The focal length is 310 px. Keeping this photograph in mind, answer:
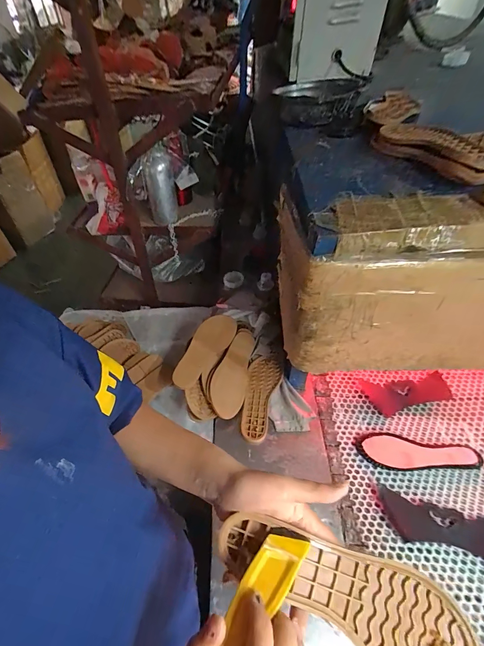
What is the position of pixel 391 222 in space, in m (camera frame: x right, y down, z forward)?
(0.209, -0.136, 0.525)

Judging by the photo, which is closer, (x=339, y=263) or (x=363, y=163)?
(x=339, y=263)

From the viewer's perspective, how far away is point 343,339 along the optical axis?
2.069 ft

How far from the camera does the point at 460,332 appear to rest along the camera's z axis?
2.045 ft

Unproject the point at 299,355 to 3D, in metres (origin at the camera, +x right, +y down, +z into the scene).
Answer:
(0.111, 0.079, 0.676)

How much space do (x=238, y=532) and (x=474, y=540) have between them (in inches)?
21.55

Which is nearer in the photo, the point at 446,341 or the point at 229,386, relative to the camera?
the point at 446,341

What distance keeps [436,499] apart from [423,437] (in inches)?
5.16

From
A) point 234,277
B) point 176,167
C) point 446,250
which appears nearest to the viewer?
point 446,250

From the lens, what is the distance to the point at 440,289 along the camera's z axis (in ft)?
1.82

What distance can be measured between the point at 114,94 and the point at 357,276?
758mm

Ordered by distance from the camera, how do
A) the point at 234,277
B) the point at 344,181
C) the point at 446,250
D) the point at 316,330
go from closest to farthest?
the point at 446,250
the point at 316,330
the point at 344,181
the point at 234,277

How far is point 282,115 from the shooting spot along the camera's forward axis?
89.4 centimetres

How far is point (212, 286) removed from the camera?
4.270ft

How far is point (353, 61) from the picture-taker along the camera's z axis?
45.01 inches

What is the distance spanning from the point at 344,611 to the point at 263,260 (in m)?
1.04

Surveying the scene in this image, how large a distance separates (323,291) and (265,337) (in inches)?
13.00

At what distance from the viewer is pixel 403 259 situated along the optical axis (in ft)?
1.75

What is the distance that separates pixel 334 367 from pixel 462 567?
1.307 feet

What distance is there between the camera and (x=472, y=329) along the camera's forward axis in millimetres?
619

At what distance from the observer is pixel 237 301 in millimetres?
964

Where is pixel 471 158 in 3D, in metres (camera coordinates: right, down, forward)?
(0.340, -0.237, 0.585)

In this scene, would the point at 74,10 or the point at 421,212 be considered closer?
the point at 421,212
